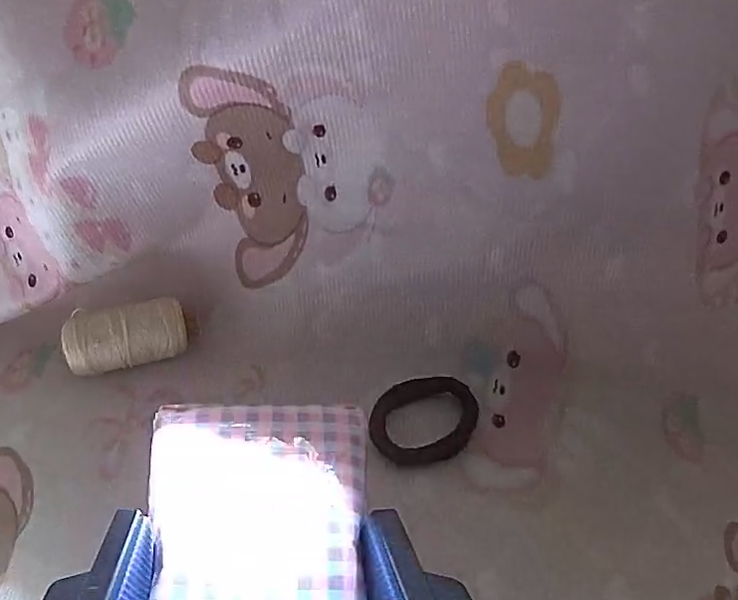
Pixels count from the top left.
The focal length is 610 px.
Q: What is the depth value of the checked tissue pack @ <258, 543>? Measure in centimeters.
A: The z-distance from the camera to the checked tissue pack @ <258, 543> is 11.6 centimetres.
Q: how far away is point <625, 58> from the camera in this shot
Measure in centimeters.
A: Point <625, 58> appears at a camera distance of 16.4 centimetres.
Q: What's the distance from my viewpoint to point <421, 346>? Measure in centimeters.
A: From the viewpoint of this photo, point <421, 346> is 23.2 centimetres away.
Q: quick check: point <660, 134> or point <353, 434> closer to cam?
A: Weighing point <660, 134> against point <353, 434> for camera distance, the nearer is point <353, 434>.
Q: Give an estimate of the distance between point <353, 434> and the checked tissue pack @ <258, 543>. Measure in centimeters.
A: The distance from point <353, 434> to the checked tissue pack @ <258, 543> is 3.5 centimetres.
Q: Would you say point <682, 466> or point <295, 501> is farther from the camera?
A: In this photo, of point <682, 466> and point <295, 501>, the more distant one is point <682, 466>.
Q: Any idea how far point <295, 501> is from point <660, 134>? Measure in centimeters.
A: A string stretched from point <295, 501> to point <660, 134> would measure 15.4 centimetres.
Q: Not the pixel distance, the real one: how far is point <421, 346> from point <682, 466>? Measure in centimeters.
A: As the crow flies, point <421, 346> to point <682, 466> is 11.1 centimetres.
